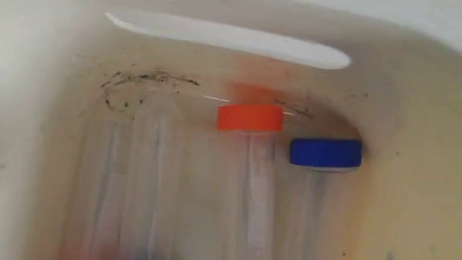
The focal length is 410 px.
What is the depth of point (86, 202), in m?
0.259
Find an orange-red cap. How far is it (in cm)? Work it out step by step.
Position in the image: (235, 117)
Opposite edges: (217, 117), (282, 117)
Size in pixels = 282 − 217 = 65 px
Actual size ≈ 3.5 cm
Depth = focal length × actual size ÷ size in pixels = 410 × 3.5 ÷ 65 = 22.1 cm
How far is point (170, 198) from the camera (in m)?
0.253
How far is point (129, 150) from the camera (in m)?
0.253
